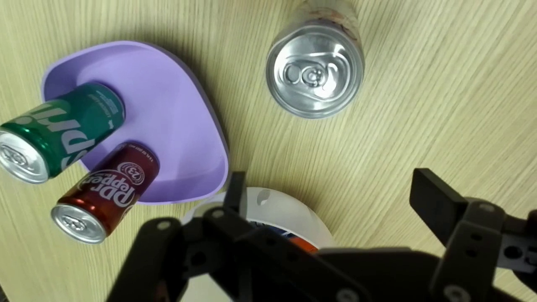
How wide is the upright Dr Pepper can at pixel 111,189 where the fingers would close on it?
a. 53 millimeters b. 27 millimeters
a.

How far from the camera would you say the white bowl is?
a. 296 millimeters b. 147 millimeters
a.

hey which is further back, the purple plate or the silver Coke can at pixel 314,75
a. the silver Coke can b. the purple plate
b.

